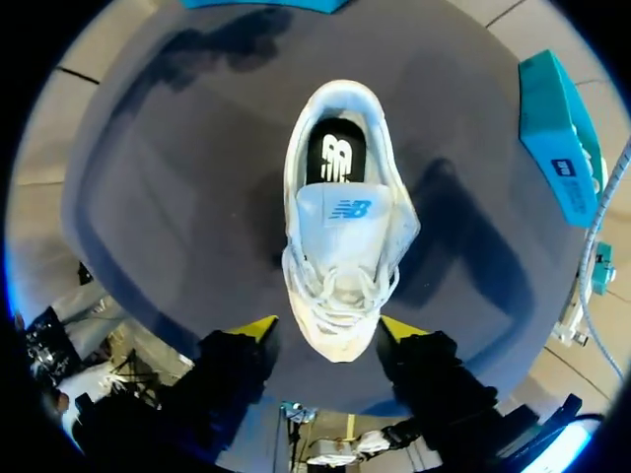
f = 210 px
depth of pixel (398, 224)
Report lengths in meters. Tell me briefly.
0.139 m, roughly.
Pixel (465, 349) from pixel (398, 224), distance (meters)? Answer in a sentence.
I'd say 0.355 m.
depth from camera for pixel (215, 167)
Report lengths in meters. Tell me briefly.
Looks like 0.219 m.
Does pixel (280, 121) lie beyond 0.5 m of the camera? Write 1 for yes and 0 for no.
0
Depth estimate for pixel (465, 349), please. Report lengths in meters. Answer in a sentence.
I'd estimate 0.304 m.
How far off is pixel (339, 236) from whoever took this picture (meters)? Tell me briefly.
Looks like 0.145 m.
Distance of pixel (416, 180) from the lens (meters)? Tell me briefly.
Roughly 0.241 m from the viewpoint.
